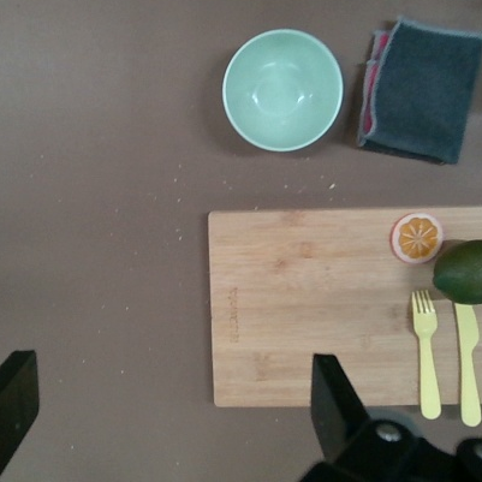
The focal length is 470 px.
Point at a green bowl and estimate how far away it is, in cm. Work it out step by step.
Pixel: (281, 90)
Edge pixels: (282, 29), (282, 152)
Apparent size = 152 - 29 = 123 px
Real size ~ 12.2 cm
Depth = focal length * real size / apparent size = 470 * 12.2 / 123 = 46.6 cm
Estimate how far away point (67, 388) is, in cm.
57.9
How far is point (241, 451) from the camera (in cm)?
58.0
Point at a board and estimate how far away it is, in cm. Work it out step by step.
Pixel: (339, 303)
Edge pixels: (355, 209), (357, 390)
Apparent size = sqrt((357 - 355)**2 + (390 - 209)**2) = 181 px
Real size ~ 21.8 cm
Depth = focal length * real size / apparent size = 470 * 21.8 / 181 = 56.6 cm
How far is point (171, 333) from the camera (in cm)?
56.3
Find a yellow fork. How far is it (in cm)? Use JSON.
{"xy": [426, 351], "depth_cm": 53.3}
